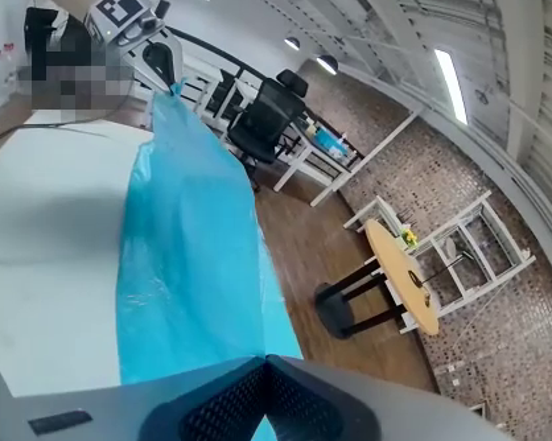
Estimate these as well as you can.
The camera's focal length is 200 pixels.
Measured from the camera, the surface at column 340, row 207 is 382.2 centimetres away.
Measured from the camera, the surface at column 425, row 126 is 320.4 centimetres away.
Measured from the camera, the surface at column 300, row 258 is 192.8 centimetres away.
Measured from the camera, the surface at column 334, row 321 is 159.0 centimetres away.
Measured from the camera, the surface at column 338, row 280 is 210.7 centimetres away.
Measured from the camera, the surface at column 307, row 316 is 146.1 centimetres away.
